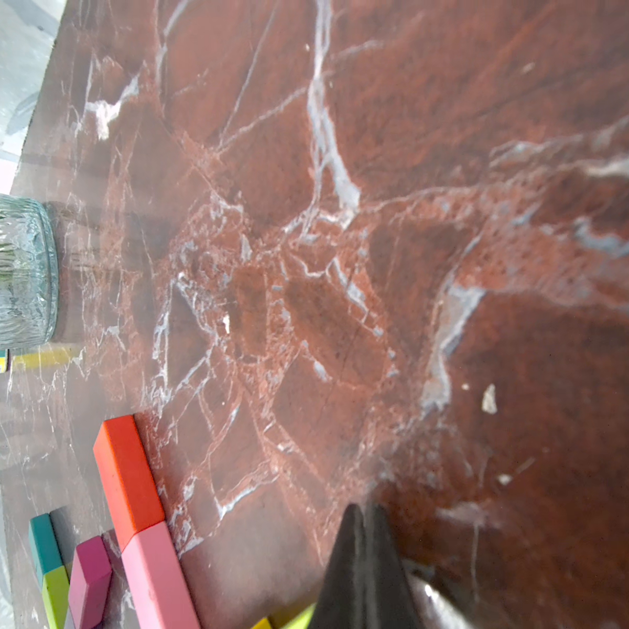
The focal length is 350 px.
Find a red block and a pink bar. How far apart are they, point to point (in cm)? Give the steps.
Red block: pixel (126, 477), depth ~ 18.5 cm
Pink bar: pixel (161, 599), depth ~ 16.3 cm
Offset across the image ~ 5.3 cm
Depth offset = 18.5 - 16.3 = 2.2 cm
Distance = sqrt(offset across the image**2 + depth offset**2) = sqrt(5.3**2 + 2.2**2) = 5.7 cm
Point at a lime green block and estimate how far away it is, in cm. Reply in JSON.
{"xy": [56, 582], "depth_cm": 32.1}
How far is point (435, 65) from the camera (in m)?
0.081
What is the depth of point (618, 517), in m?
0.064
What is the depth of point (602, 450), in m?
0.065
